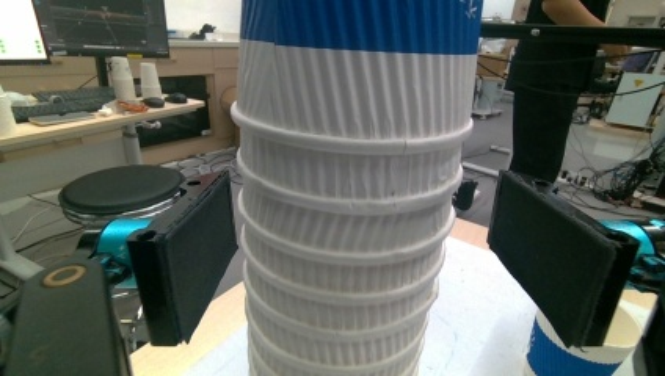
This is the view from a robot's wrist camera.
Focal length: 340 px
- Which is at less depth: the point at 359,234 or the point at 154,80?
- the point at 359,234
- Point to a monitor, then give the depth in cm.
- 98,27, 142.0 centimetres
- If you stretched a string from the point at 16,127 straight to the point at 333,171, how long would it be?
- 130.2 centimetres
